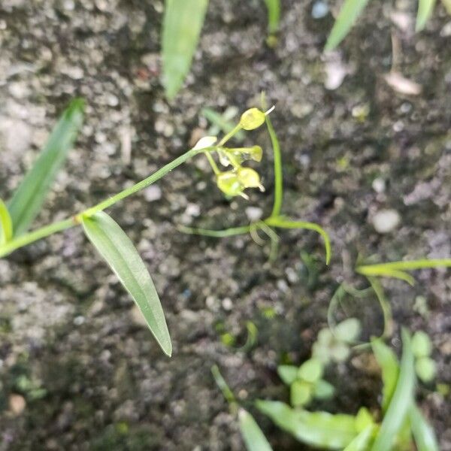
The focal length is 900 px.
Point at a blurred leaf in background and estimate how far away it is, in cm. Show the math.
Pixel: (45, 169)
Edge pixels: (13, 234), (81, 100)
Span in pixels = √((81 − 13)² + (234 − 100)²) = 150 px
Physical span ≈ 2.7 cm
Distance from the camera = focal length × physical span ÷ span in pixels = 900 × 2.7 ÷ 150 = 16.2 cm
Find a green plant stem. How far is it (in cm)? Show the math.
Pixel: (276, 170)
Edge pixels: (268, 115), (279, 214)
Span in pixels = √((279 − 268)² + (214 − 115)²) = 100 px
Physical span ≈ 2.1 cm
Distance from the camera = focal length × physical span ÷ span in pixels = 900 × 2.1 ÷ 100 = 18.9 cm
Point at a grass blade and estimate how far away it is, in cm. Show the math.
Pixel: (129, 271)
Edge pixels: (95, 214), (171, 352)
Span in pixels = √((171 − 95)² + (352 − 214)²) = 158 px
Physical span ≈ 2.6 cm
Distance from the camera = focal length × physical span ÷ span in pixels = 900 × 2.6 ÷ 158 = 14.8 cm
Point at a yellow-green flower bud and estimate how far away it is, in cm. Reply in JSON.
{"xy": [249, 178], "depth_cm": 13.6}
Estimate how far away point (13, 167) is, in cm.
18.3
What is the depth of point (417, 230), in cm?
20.2
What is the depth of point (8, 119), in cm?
18.2
